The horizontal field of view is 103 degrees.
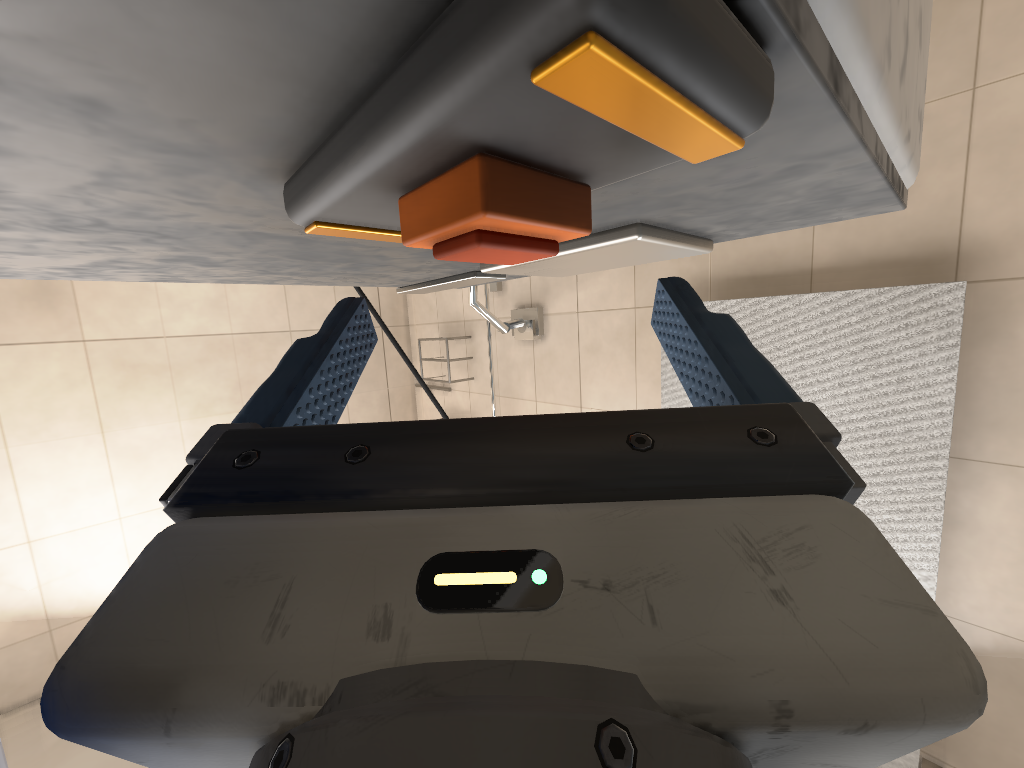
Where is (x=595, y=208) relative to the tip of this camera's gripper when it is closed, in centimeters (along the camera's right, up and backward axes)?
(5.6, 8.7, -10.9)

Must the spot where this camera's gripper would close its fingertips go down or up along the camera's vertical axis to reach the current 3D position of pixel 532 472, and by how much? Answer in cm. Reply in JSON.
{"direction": "down", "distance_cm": 4.4}

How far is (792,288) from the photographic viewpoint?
4.224ft

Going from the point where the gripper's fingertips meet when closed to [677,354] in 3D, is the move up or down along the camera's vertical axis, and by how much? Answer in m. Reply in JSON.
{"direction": "down", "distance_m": 0.019}

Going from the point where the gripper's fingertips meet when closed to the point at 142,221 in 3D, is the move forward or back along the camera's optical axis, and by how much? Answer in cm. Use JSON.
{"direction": "forward", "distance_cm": 8.2}

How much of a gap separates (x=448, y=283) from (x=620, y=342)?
4.312ft

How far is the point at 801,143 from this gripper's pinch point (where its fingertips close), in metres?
0.153

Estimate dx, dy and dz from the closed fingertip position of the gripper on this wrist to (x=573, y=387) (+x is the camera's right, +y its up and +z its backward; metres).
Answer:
(0.300, -0.046, -1.835)

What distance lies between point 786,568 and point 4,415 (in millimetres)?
2864

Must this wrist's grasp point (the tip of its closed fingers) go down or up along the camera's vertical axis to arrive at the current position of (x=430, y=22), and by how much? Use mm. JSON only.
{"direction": "up", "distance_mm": 58}

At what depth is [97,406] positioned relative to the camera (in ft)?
6.544

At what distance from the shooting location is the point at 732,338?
0.383 feet

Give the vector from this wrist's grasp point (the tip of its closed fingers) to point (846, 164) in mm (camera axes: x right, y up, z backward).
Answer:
(175, 85, -52)

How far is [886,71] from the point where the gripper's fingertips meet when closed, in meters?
0.198

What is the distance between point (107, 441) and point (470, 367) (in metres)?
1.868

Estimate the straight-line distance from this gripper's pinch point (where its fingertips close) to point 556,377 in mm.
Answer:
1921

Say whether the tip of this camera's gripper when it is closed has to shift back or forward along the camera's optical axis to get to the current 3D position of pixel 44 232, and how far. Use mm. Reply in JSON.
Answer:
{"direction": "forward", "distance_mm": 93}

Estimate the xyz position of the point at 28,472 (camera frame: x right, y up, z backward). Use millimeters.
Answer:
(-2193, -401, -1859)

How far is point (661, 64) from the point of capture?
0.085m

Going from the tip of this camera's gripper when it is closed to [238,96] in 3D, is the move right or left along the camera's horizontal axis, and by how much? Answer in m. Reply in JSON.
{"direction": "left", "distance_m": 0.082}
